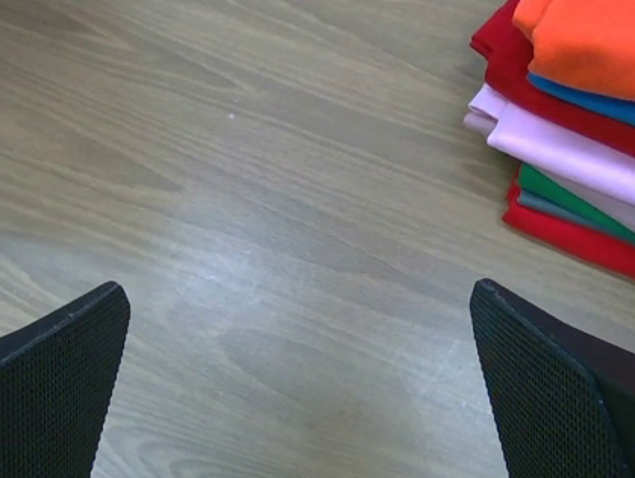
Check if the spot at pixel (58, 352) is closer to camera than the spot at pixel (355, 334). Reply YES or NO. YES
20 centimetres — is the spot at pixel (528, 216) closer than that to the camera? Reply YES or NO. NO
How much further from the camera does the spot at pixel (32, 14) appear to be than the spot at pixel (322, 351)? Just about 7.2 centimetres.
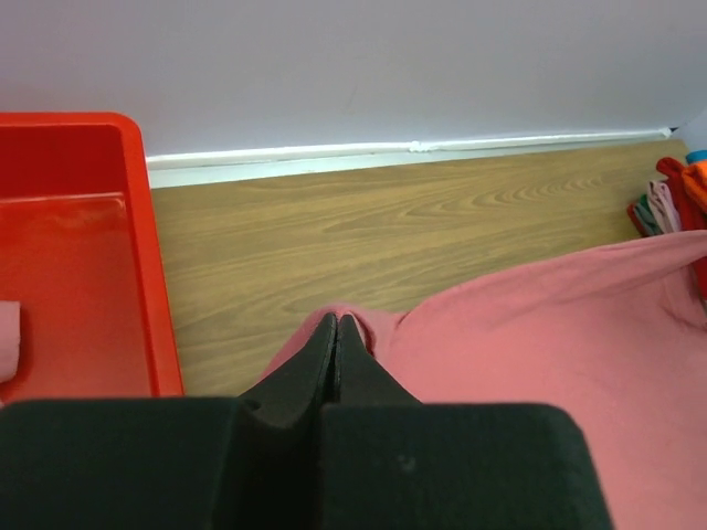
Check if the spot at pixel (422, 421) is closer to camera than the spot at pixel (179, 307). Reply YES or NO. YES
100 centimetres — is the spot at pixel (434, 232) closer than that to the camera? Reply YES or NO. YES
